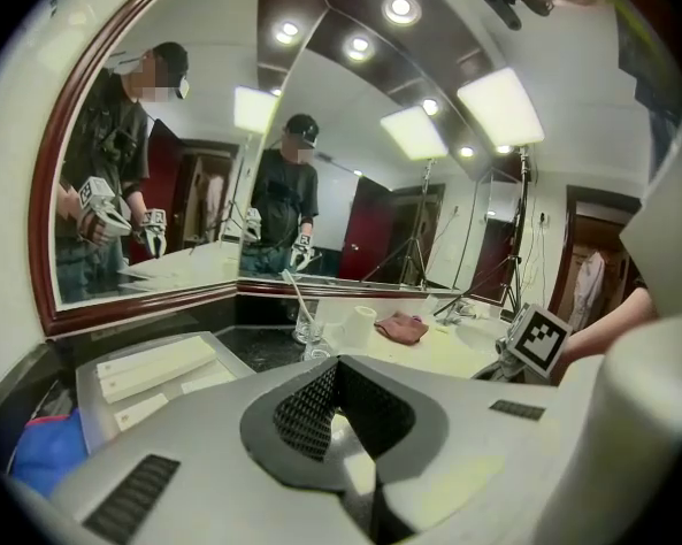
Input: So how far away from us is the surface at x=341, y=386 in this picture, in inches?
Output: 3.8 inches.
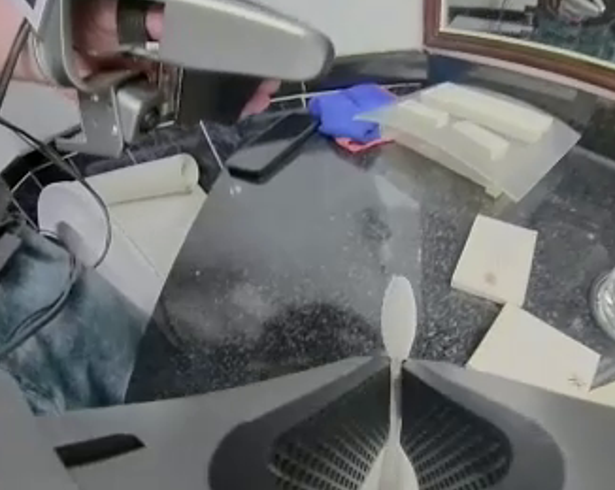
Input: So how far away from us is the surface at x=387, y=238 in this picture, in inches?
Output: 10.8 inches.
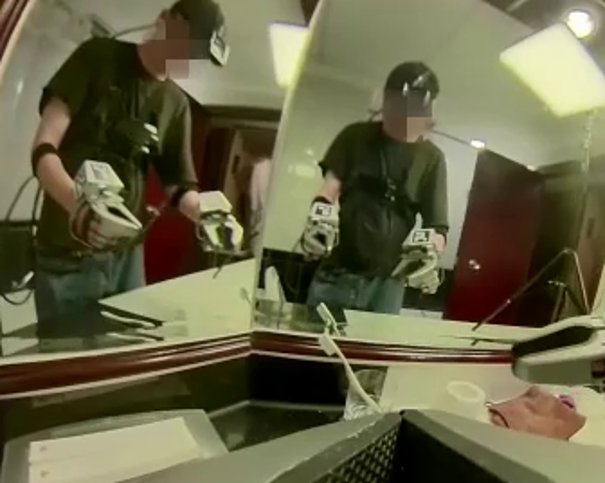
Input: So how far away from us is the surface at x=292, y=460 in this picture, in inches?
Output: 2.5 inches.
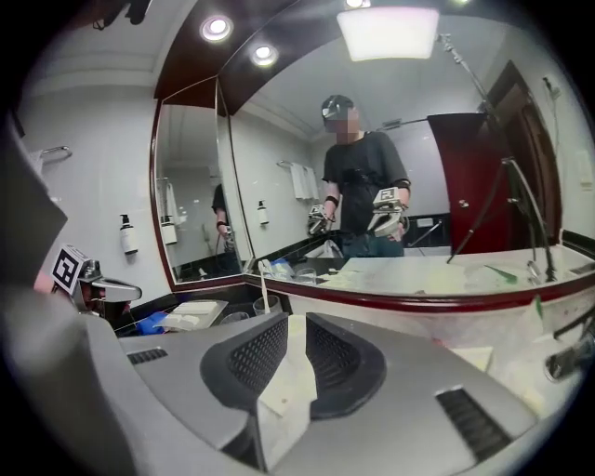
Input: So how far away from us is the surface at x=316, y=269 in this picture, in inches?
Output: 32.6 inches.
